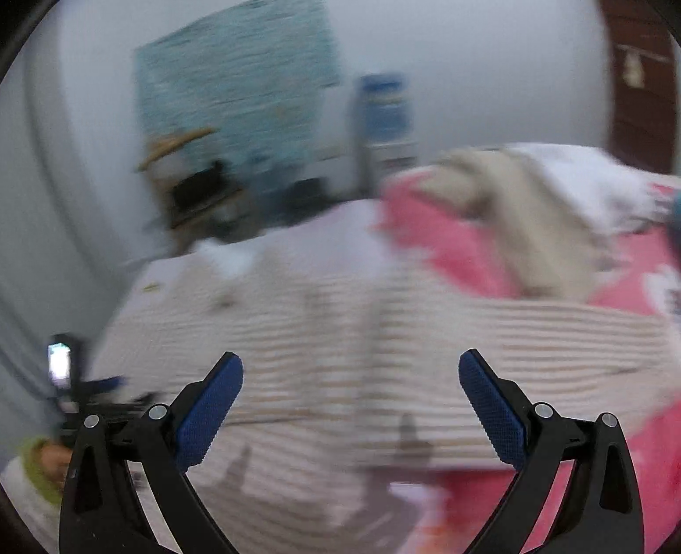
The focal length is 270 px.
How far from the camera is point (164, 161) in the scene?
1.10 meters

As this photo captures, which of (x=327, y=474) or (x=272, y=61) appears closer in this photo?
(x=327, y=474)

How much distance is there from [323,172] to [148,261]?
1.14 meters

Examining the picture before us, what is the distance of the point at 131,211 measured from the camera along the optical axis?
1.15 meters

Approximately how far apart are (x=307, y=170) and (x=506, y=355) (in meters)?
1.55

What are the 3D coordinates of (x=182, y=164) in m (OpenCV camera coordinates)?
(-0.940, -0.662, 1.269)

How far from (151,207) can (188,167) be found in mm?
344

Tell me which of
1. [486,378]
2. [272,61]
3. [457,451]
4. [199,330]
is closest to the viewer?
[486,378]

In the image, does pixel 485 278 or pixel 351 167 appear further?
pixel 351 167

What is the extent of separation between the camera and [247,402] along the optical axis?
8.79 inches

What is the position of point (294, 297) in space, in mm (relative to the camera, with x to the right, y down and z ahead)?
(-54, 24, 306)

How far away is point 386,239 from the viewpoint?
1.195ft

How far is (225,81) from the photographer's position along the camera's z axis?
1079mm

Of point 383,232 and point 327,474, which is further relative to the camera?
point 383,232

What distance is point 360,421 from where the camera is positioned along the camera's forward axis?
18.4cm

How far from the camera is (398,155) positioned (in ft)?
4.18

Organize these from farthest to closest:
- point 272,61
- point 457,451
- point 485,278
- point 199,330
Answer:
point 272,61 → point 199,330 → point 485,278 → point 457,451

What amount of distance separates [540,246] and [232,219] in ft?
5.37

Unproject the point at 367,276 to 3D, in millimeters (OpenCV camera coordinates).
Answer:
(33, -1, 317)

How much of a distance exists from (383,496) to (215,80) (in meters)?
1.71

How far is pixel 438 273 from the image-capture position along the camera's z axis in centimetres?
26.8

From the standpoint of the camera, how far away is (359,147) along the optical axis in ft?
4.73

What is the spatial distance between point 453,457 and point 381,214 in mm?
355
